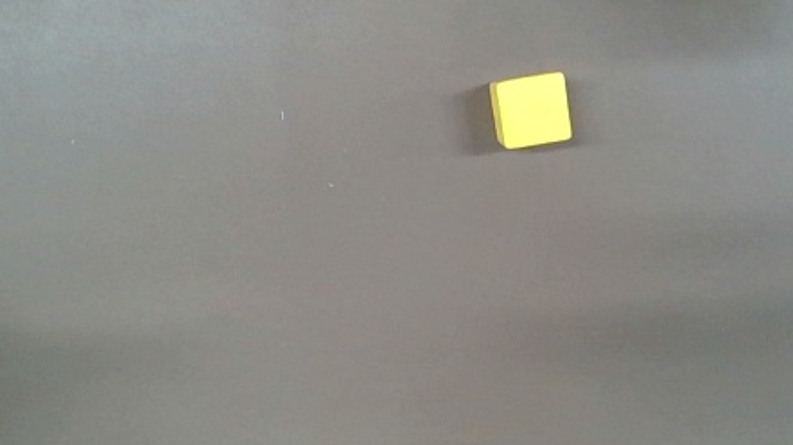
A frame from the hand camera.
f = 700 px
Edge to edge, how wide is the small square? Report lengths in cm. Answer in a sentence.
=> For the small square, the width is 5.5 cm.
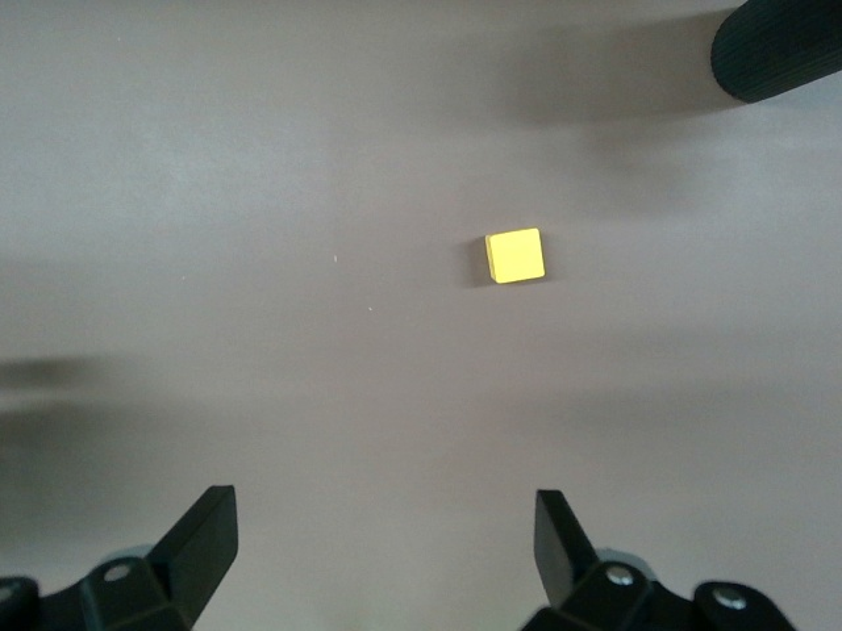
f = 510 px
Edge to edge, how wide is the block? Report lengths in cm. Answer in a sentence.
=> For the block, the width is 5.4 cm.
